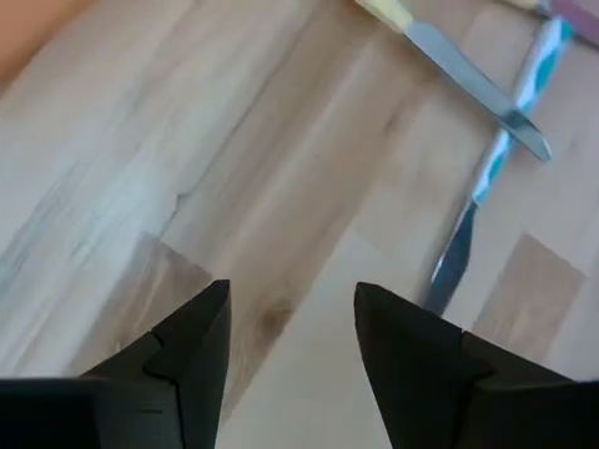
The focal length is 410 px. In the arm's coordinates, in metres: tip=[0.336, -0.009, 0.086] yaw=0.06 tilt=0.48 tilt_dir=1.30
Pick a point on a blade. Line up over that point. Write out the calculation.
Blade: at (594, 30)
Spot straight below the gripper: (246, 286)
Offset right in the image ≈ 0.209 m
Offset up in the image ≈ 0.150 m
Image right, in the arm's axes = (cos(yaw), sin(yaw)) = (cos(0.06), sin(0.06)) = (0.998, 0.060)
Image up, in the arm's axes = (-sin(yaw), cos(yaw)) = (-0.060, 0.998)
Move = offset right × image right + offset up × image up = 0.209 × (0.998, 0.060) + 0.150 × (-0.060, 0.998) = (0.200, 0.162) m
Goal = tip + move = (0.336, -0.009) + (0.200, 0.162) = (0.536, 0.153) m
Length of the move = √(0.200² + 0.162²) = 0.257 m
Lined up before the move (within 0.02 m)? 0.257 ≥ 0.02, so no
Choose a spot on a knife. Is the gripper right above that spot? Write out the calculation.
Knife: at (458, 72)
Spot straight below the gripper: (246, 286)
Offset right in the image ≈ 0.119 m
Offset up in the image ≈ 0.117 m
Image right, in the arm's axes = (cos(yaw), sin(yaw)) = (cos(0.06), sin(0.06)) = (0.998, 0.060)
Image up, in the arm's axes = (-sin(yaw), cos(yaw)) = (-0.060, 0.998)
Move = offset right × image right + offset up × image up = 0.119 × (0.998, 0.060) + 0.117 × (-0.060, 0.998) = (0.112, 0.124) m
Goal = tip + move = (0.336, -0.009) + (0.112, 0.124) = (0.448, 0.115) m
Length of the move = √(0.112² + 0.124²) = 0.167 m
Lined up (within 0.02 m)? 0.167 ≥ 0.02, so no
